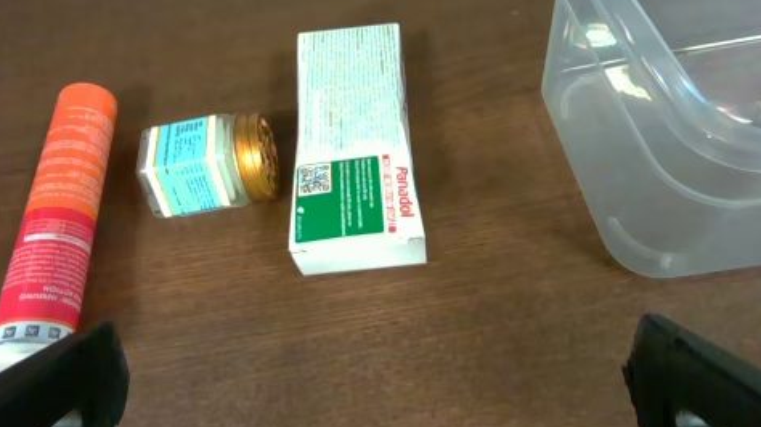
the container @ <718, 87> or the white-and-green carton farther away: The container
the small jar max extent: 2.2 in
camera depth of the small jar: 8.4 in
